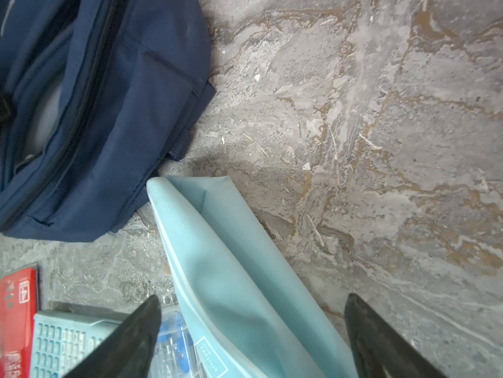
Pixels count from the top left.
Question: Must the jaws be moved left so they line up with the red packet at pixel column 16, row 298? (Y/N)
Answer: Y

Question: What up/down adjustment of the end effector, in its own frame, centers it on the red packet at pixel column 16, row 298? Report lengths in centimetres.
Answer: Down 14.4 centimeters

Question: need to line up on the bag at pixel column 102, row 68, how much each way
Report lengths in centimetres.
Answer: Left 9.7 centimeters, then up 8.9 centimeters

